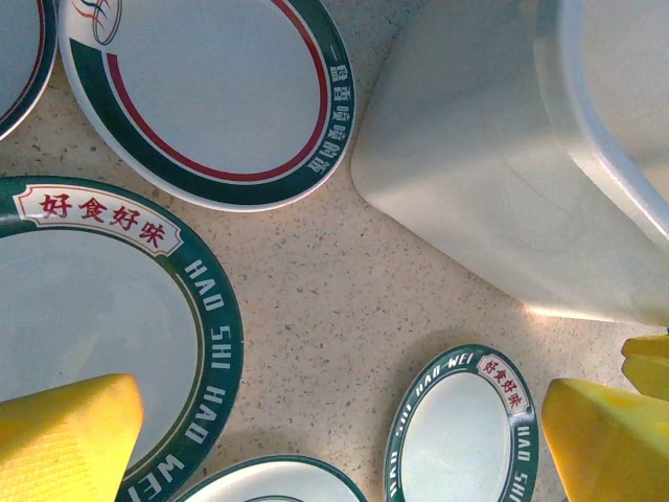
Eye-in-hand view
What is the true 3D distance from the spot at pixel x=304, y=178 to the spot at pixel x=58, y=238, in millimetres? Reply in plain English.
The actual distance between the spot at pixel x=304, y=178 and the spot at pixel x=58, y=238 is close to 145 mm.
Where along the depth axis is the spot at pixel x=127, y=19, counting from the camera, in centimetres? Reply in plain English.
The camera sees the spot at pixel x=127, y=19 at a depth of 23.0 cm.
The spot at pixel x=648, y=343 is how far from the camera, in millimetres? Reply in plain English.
Along the camera's viewing axis, the spot at pixel x=648, y=343 is 331 mm out.
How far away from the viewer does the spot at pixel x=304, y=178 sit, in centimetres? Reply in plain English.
The spot at pixel x=304, y=178 appears at a camera distance of 27.2 cm.
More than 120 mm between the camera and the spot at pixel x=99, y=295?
Yep
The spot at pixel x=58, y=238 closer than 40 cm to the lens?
Yep
